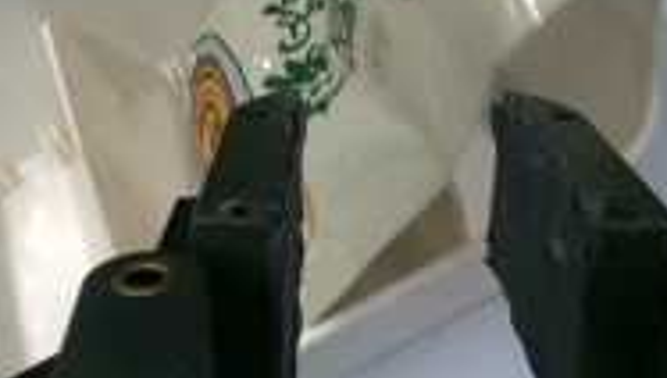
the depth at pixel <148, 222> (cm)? I'd say 24 cm.
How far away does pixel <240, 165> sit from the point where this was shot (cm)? That's 8 cm.
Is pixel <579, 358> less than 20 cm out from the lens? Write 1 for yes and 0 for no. 1
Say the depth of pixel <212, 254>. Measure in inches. I'd say 3 in.
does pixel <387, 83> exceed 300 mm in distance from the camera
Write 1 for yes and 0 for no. 0
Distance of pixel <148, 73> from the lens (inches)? I'd say 11 in.
